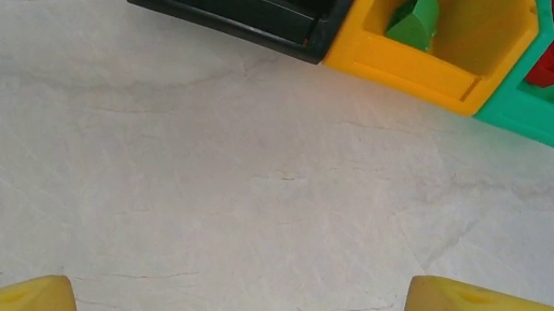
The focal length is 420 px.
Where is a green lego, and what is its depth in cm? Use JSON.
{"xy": [412, 25], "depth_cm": 30.1}
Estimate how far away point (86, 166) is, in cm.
22.4
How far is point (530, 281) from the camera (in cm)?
30.9
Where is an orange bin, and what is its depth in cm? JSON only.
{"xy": [488, 20], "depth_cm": 28.9}
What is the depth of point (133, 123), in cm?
23.9
